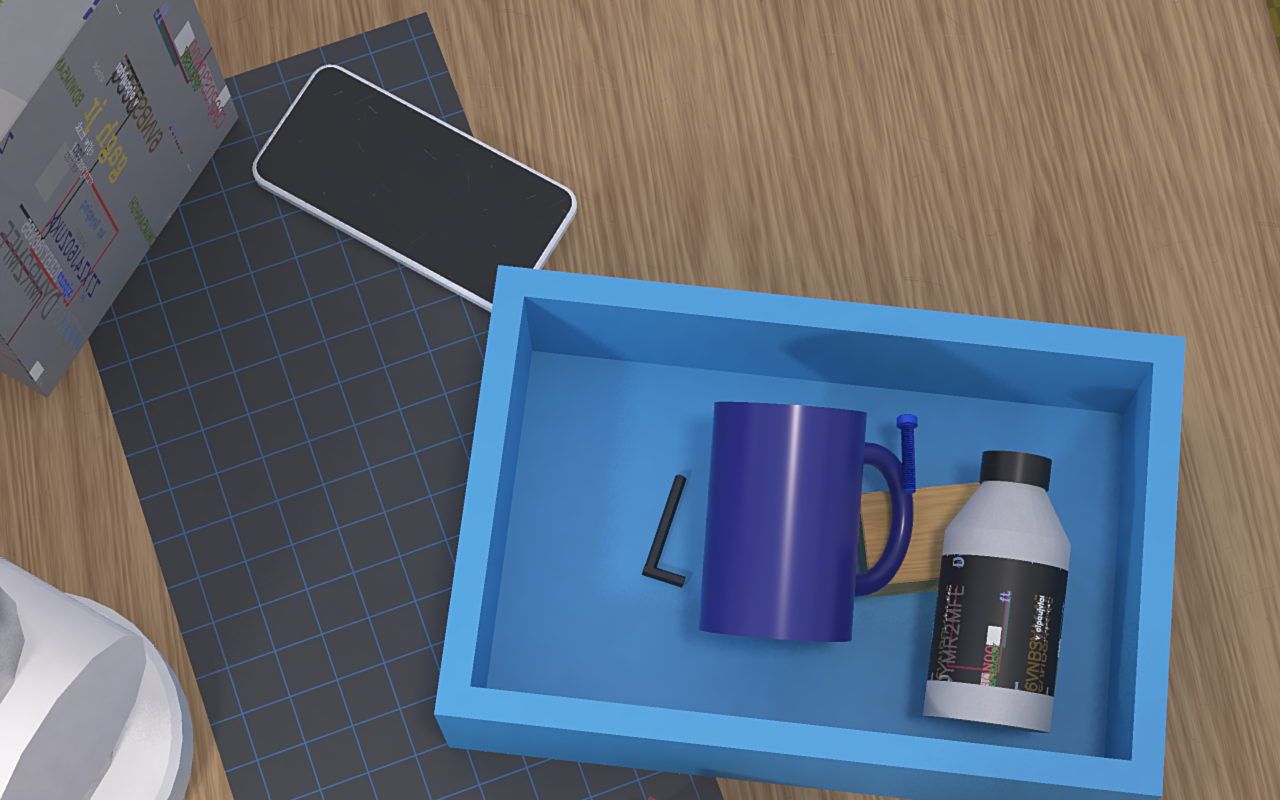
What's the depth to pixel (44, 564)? 1.138 m.
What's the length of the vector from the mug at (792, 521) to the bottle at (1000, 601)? 0.095 m.
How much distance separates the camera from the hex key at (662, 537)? 1.131 m.
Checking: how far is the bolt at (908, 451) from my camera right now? 1.098 m.
